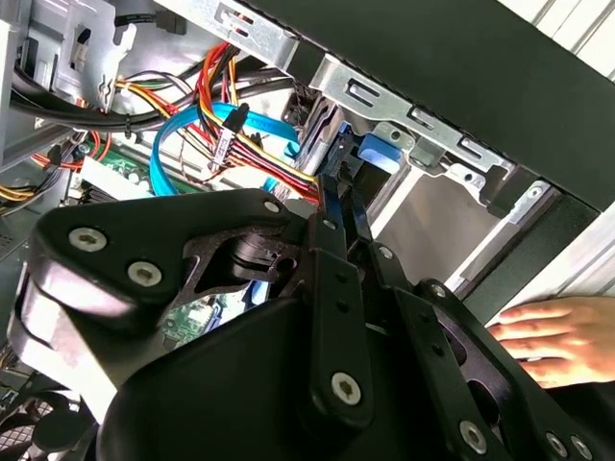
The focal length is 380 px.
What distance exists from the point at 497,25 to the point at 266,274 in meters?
0.103

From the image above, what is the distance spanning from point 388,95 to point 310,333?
0.090 meters

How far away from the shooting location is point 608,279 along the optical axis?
14.70 inches

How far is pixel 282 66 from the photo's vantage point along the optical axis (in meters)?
0.126

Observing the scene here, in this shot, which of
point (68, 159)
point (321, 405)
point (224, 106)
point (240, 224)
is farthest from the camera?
point (68, 159)

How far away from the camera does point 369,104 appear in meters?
0.131

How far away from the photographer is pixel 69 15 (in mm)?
213

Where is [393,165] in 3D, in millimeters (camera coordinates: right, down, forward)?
(34, -24, 148)

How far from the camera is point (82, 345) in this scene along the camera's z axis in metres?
0.066

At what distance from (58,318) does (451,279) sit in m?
0.150

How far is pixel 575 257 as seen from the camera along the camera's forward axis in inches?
14.26

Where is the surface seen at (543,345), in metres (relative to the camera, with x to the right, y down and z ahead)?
(0.232, 0.114, 0.369)

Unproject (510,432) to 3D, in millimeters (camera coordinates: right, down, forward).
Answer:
(46, 46, 84)

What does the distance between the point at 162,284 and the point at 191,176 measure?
0.848ft

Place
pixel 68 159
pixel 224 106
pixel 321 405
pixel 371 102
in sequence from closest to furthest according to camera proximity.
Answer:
pixel 321 405 → pixel 371 102 → pixel 224 106 → pixel 68 159

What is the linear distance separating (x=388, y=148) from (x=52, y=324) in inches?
4.83

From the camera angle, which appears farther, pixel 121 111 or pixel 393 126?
pixel 121 111

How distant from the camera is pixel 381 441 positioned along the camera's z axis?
6.7 centimetres

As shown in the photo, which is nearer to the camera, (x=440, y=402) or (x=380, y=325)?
(x=440, y=402)

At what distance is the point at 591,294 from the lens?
38.3cm

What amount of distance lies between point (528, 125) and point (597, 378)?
36.4 centimetres

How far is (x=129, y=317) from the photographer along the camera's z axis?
6.8 cm
